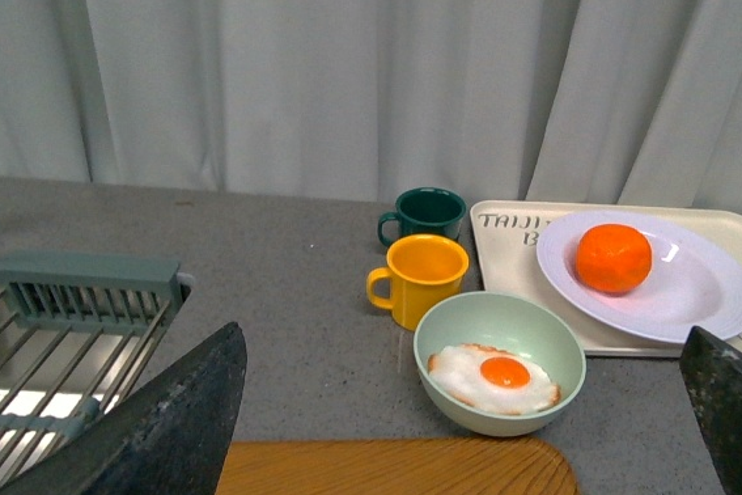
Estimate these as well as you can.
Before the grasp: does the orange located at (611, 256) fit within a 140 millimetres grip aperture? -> Yes.
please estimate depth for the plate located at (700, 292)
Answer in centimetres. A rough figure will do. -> 58 centimetres.
